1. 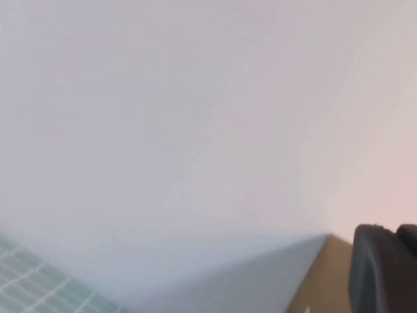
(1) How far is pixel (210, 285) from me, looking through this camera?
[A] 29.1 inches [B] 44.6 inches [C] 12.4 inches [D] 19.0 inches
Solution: [A]
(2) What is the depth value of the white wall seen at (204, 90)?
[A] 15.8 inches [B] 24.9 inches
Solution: [B]
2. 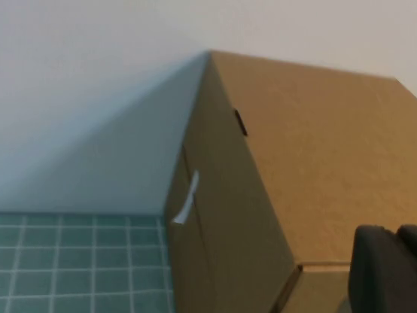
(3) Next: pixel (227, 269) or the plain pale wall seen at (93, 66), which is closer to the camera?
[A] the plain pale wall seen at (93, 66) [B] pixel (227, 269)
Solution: [B]
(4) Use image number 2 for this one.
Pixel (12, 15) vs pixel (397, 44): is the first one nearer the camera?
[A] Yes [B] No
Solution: [A]
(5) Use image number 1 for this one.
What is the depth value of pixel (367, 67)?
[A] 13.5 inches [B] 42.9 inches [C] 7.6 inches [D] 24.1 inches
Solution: [D]
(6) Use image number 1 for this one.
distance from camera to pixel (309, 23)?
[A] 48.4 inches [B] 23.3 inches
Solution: [B]
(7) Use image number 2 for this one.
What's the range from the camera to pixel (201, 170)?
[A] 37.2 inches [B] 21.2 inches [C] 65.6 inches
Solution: [B]
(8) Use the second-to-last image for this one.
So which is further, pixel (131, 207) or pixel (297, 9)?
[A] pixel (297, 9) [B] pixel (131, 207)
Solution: [B]
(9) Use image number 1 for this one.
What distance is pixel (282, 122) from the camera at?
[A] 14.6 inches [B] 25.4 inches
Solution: [B]
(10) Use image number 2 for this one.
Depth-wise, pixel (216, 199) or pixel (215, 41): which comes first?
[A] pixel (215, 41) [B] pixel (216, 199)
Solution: [B]
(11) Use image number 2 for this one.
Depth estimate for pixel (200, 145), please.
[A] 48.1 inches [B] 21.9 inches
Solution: [B]
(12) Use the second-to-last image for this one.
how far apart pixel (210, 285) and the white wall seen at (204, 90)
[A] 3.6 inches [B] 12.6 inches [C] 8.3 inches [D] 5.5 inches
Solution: [B]
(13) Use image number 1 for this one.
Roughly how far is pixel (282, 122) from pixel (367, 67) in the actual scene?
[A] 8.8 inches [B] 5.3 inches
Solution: [B]
